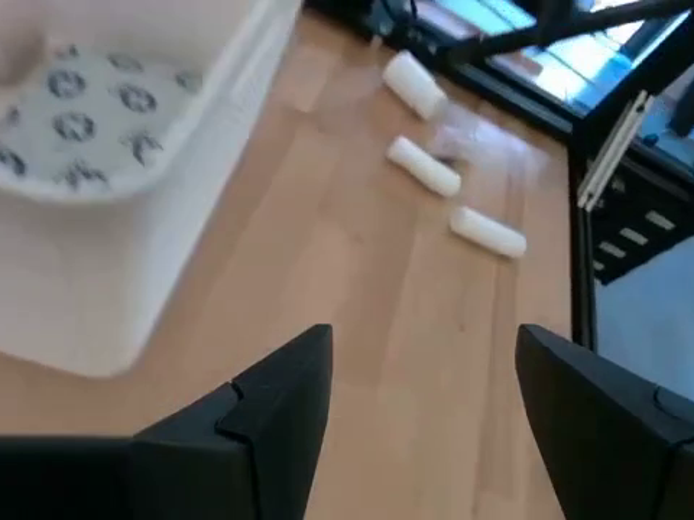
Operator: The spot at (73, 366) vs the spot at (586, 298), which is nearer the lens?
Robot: the spot at (73, 366)
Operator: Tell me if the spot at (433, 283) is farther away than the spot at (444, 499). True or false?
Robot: true
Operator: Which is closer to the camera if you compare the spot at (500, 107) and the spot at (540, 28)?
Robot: the spot at (540, 28)
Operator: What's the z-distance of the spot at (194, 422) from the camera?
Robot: about 6.3 cm
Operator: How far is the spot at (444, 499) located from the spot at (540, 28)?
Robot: about 51.3 cm
